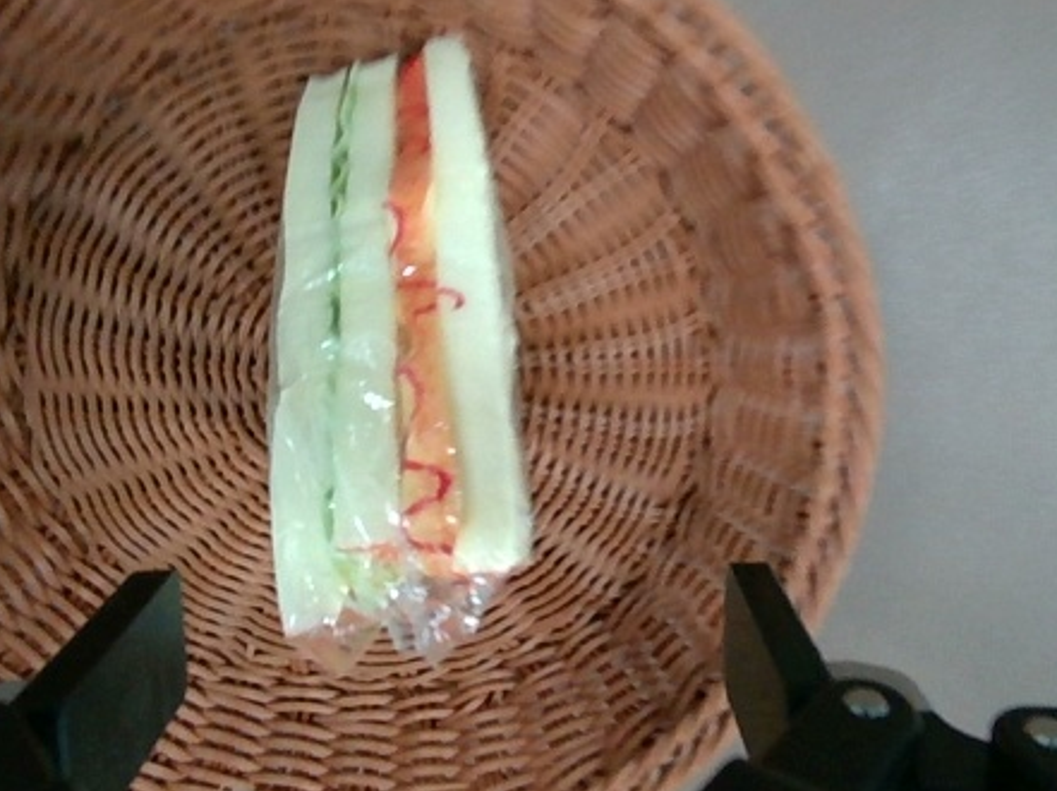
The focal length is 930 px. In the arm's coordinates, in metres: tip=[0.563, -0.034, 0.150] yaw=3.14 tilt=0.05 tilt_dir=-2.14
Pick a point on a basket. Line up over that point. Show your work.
Basket: at (51, 284)
Going straight down, the gripper lands at: (526, 481)
Gap right in the image ≈ -0.146 m
Gap up in the image ≈ 0.036 m
Image right, in the arm's axes = (cos(yaw), sin(yaw)) = (cos(3.14), sin(3.14)) = (-1.000, 0.002)
Image up, in the arm's axes = (-sin(yaw), cos(yaw)) = (-0.002, -1.000)
Move = gap right × image right + gap up × image up = -0.146 × (-1.000, 0.002) + 0.036 × (-0.002, -1.000) = (0.146, -0.036) m
Target = tip + move = (0.563, -0.034) + (0.146, -0.036) = (0.709, -0.070) m
Length of the move = √(0.146² + (-0.036)²) = 0.150 m
Lined up before moving (within 0.02 m)? 0.150 ≥ 0.02, so no
